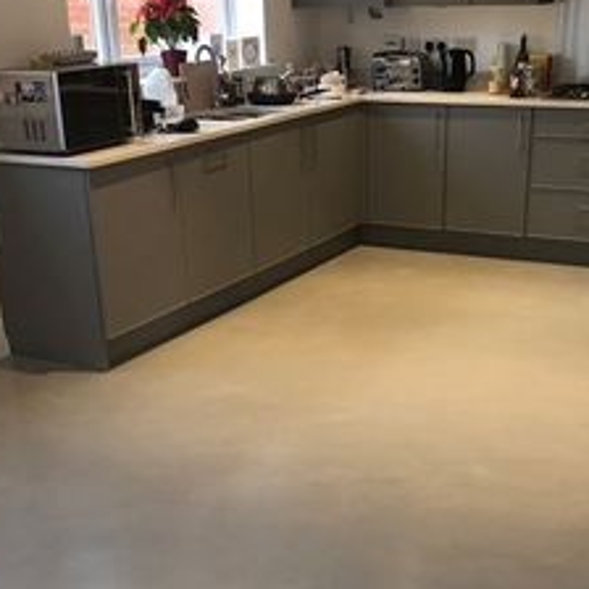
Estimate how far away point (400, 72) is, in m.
5.934
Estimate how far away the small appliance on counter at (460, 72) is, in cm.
583.6
